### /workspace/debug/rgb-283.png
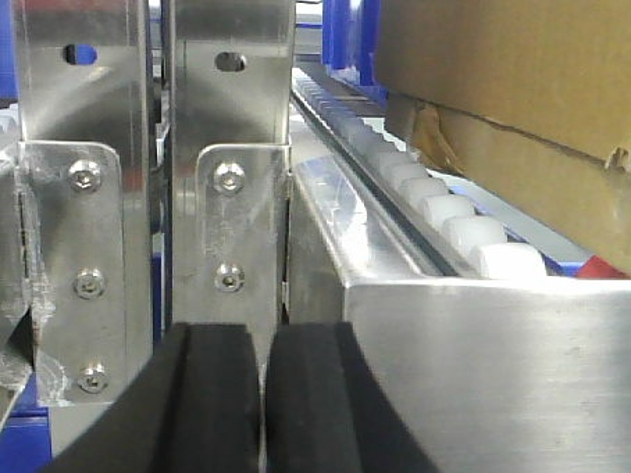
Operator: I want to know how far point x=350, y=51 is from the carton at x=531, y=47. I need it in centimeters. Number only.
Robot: 60.7
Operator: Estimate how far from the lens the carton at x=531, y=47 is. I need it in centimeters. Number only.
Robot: 32.6
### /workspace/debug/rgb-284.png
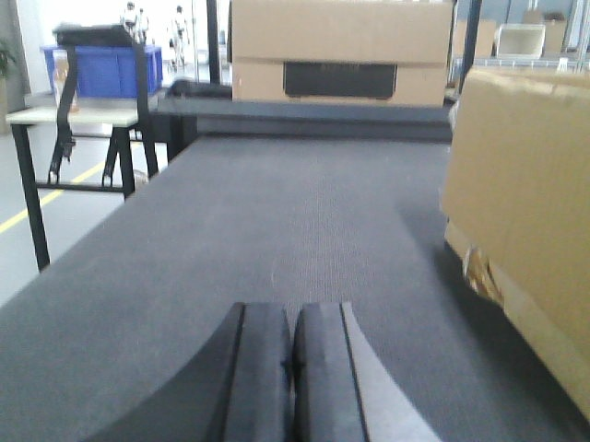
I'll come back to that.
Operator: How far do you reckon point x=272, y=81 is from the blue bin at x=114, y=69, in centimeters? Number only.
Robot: 86.1
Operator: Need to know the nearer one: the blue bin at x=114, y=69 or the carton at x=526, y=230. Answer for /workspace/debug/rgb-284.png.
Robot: carton
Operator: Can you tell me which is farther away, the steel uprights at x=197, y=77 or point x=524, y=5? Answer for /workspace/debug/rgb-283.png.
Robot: point x=524, y=5
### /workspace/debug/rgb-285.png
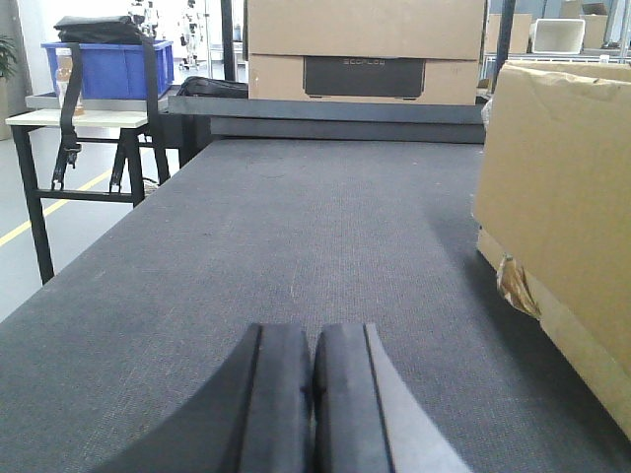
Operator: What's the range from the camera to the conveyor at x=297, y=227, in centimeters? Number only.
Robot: 60.5
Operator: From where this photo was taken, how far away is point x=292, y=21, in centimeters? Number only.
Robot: 104.4
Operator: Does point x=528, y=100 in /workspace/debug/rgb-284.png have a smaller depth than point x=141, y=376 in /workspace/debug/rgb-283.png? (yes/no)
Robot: No
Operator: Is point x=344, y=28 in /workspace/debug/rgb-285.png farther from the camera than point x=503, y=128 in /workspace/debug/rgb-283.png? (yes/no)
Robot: Yes
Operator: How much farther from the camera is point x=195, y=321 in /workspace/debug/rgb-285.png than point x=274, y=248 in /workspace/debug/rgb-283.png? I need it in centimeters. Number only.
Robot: 10.6
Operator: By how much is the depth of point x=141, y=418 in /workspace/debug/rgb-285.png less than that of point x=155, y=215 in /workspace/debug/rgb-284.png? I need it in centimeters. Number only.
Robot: 31.8
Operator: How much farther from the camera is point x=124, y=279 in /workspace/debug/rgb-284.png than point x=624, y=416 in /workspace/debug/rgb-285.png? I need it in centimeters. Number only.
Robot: 16.7
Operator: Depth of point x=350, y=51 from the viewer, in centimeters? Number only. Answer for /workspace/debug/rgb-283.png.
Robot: 90.9
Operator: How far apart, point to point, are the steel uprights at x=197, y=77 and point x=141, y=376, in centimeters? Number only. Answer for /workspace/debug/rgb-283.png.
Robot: 19.2
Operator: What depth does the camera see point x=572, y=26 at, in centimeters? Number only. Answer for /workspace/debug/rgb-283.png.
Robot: 29.1
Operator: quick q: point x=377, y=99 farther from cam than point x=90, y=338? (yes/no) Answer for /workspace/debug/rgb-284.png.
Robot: Yes
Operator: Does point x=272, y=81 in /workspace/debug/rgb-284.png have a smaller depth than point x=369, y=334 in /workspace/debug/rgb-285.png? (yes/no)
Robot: No
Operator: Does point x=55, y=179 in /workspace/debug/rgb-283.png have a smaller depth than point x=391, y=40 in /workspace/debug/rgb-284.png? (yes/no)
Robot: Yes
